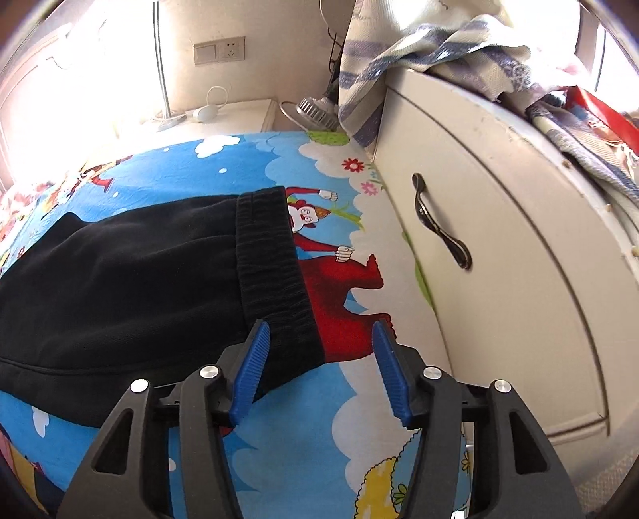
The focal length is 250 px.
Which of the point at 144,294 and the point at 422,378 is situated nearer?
the point at 422,378

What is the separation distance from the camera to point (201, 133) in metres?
0.499

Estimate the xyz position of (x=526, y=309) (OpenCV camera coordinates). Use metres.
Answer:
(0.126, 0.027, 0.111)

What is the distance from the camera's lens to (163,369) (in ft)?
0.451

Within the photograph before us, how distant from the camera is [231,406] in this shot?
0.199ft

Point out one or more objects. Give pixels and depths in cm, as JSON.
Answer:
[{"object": "colourful cartoon blanket", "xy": [319, 431], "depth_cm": 15.4}, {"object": "dark handle", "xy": [457, 250], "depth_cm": 18.1}, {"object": "white cabinet door", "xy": [499, 259], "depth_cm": 13.8}, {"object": "black pants", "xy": [131, 275], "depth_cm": 17.0}]

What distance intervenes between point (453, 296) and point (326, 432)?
0.511ft

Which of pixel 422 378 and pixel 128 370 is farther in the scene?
pixel 128 370

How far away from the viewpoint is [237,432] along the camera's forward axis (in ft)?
0.479

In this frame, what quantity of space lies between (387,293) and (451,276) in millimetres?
64

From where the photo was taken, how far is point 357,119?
0.332m

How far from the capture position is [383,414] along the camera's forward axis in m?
0.164

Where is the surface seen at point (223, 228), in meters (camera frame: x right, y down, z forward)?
(-0.089, -0.033, 0.208)

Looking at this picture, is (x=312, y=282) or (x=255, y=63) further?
(x=255, y=63)

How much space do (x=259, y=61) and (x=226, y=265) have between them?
2.519 feet

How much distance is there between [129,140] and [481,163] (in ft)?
2.898

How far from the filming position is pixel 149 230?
213 millimetres

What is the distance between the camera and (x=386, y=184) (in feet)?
1.123
